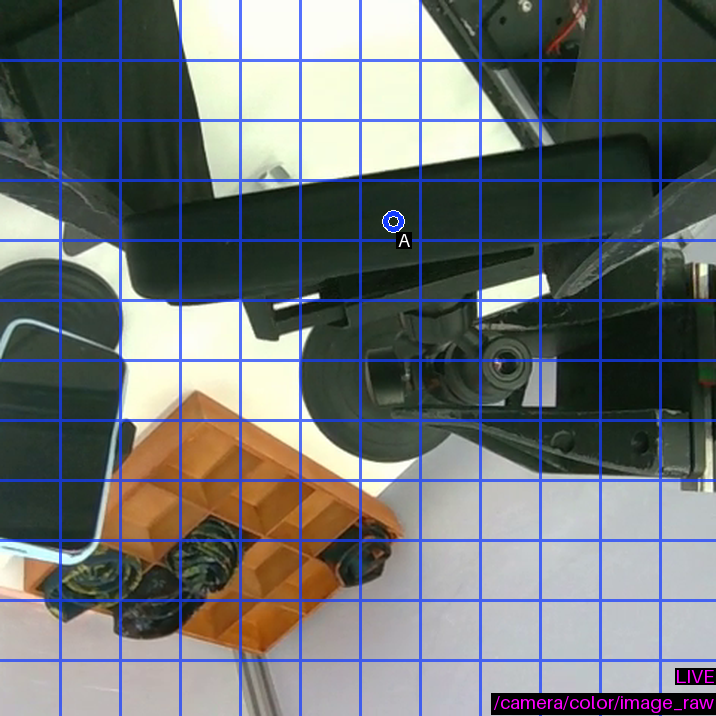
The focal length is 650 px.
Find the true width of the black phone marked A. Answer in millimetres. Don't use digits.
twelve millimetres

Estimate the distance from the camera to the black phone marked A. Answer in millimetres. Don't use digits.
eighty-five millimetres

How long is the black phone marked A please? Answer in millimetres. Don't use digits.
seventy-one millimetres

